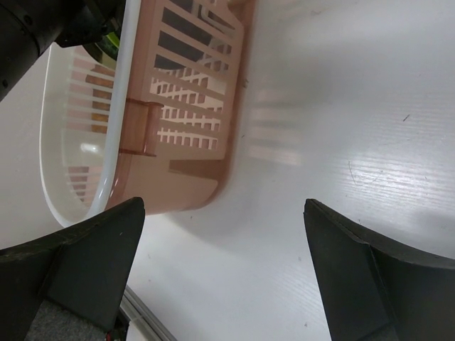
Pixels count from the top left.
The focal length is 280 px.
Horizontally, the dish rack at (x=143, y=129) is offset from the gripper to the left.
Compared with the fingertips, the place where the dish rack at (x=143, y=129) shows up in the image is higher.
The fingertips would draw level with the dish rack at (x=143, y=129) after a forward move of 3.7 inches.
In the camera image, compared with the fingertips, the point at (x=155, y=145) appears higher.
